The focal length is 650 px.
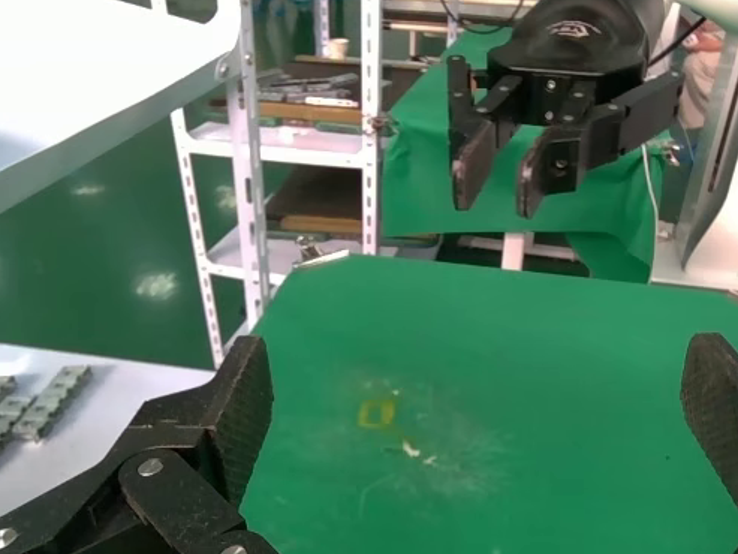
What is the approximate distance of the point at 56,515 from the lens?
0.100 metres

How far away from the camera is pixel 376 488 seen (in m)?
0.489

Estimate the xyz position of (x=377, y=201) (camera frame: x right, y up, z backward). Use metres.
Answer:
(0.023, 0.158, -1.388)

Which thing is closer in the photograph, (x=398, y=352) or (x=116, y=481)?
(x=116, y=481)

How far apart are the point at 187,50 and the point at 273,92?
2.760 ft

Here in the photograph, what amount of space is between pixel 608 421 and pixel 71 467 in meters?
0.512

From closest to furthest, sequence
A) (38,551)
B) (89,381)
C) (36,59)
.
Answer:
(38,551) < (36,59) < (89,381)

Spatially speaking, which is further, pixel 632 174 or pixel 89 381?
pixel 632 174

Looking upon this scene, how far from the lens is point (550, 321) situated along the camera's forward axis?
67.8cm

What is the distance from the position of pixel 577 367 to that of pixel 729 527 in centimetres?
19.9

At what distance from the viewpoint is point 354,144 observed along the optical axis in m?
1.367

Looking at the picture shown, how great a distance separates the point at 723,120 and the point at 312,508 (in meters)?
1.524

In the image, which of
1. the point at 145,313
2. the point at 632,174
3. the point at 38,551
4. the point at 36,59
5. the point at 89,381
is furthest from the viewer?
the point at 145,313

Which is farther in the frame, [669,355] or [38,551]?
[669,355]

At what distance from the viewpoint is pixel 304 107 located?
1.363 m

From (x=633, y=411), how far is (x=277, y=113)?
40.50 inches

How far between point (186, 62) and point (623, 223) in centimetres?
91.3

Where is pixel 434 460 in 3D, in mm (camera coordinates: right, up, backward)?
(54, -147, -514)

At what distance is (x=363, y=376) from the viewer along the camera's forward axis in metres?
0.600

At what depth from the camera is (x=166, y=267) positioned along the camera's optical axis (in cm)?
224.0

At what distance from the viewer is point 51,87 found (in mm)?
523

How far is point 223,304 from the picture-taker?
1986 millimetres

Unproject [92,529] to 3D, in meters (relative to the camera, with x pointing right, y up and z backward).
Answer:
(-0.043, -0.039, -0.103)
